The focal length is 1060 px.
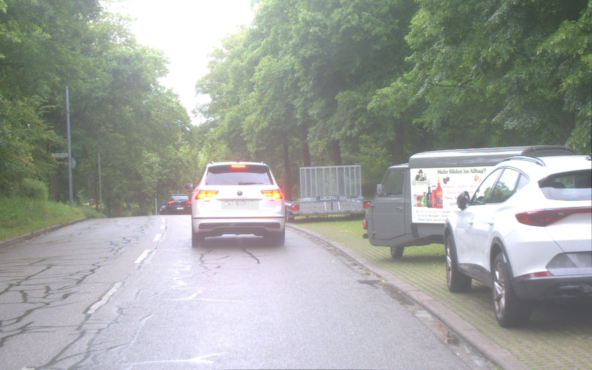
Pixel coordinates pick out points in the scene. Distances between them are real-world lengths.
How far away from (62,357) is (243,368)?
1.60m

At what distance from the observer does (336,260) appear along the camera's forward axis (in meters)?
17.3

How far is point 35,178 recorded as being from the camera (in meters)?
44.6

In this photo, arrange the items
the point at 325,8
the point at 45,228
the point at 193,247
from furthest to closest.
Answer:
the point at 325,8
the point at 45,228
the point at 193,247

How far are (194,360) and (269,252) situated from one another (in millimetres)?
10443

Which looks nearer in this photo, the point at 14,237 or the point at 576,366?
the point at 576,366

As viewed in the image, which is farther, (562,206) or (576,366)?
(562,206)

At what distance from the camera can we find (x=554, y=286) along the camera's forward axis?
8716mm

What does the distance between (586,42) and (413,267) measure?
4.54m

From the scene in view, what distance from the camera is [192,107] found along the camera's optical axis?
75.3m

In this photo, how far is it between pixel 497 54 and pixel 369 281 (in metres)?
6.19

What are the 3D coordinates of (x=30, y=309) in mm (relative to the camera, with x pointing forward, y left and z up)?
(11873, 2960, -1431)

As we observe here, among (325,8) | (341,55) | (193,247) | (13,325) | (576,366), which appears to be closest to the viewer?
(576,366)

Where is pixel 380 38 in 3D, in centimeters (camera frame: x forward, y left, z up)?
(4089, -335, 551)

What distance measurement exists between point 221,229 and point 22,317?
8405mm

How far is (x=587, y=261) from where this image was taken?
8.75 m

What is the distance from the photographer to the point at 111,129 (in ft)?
238

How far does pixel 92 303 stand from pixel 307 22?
38.2 m

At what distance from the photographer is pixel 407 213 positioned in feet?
52.4

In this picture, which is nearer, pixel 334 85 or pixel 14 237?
pixel 14 237

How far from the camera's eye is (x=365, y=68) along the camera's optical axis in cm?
4152

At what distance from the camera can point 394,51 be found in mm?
42505

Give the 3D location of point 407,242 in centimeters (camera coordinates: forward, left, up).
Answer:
(1597, -171, -91)
